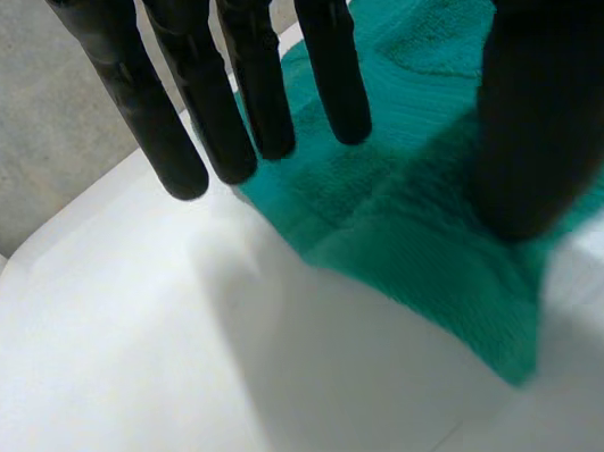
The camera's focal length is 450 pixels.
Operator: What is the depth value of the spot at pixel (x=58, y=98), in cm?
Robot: 52.2
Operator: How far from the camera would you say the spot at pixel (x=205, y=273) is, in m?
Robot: 0.249
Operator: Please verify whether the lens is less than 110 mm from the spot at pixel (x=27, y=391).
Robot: No
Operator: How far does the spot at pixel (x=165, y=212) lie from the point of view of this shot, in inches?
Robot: 13.6
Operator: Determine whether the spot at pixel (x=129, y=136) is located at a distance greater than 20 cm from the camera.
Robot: Yes
